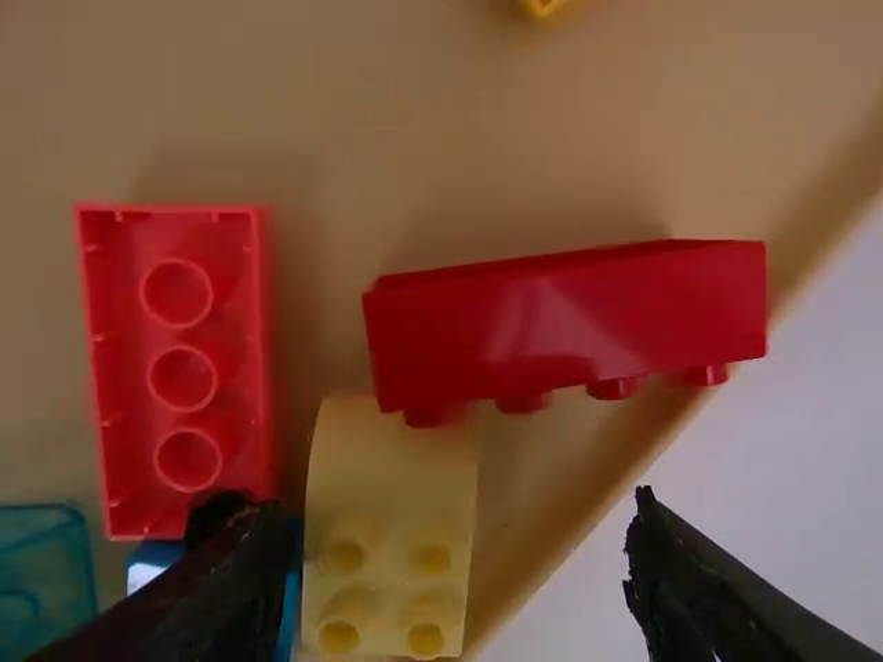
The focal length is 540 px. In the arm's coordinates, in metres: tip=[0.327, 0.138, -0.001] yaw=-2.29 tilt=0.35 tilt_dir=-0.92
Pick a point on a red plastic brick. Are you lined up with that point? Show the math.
Red plastic brick: pixel (571, 319)
Spot straight below the gripper: (454, 519)
Gap right in the picture ~ 0.019 m
Gap up in the picture ~ 0.038 m
Picture right, in the arm's axes = (cos(yaw), sin(yaw)) = (cos(-2.29), sin(-2.29)) = (-0.659, -0.752)
Picture up, in the arm's axes = (-sin(yaw), cos(yaw)) = (0.752, -0.659)
Move = gap right * picture right + gap up * picture up = 0.019 * (-0.659, -0.752) + 0.038 * (0.752, -0.659) = (0.016, -0.039) m
Target = tip + move = (0.327, 0.138) + (0.016, -0.039) = (0.343, 0.099) m
Length of the move = sqrt(0.016**2 + (-0.039)**2) = 0.042 m
Lined up (within 0.02 m)? 0.042 >= 0.02, so no
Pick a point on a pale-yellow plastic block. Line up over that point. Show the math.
Pale-yellow plastic block: pixel (391, 502)
Spot straight below the gripper: (454, 519)
Gap right in the picture ~ -0.012 m
Gap up in the picture ~ 0.003 m
Picture right, in the arm's axes = (cos(yaw), sin(yaw)) = (cos(-2.29), sin(-2.29)) = (-0.659, -0.752)
Picture up, in the arm's axes = (-sin(yaw), cos(yaw)) = (0.752, -0.659)
Move = gap right * picture right + gap up * picture up = -0.012 * (-0.659, -0.752) + 0.003 * (0.752, -0.659) = (0.010, 0.007) m
Target = tip + move = (0.327, 0.138) + (0.010, 0.007) = (0.337, 0.145) m
Length of the move = sqrt(0.010**2 + 0.007**2) = 0.012 m
Lined up already (within 0.02 m)? 0.012 < 0.02, so yes
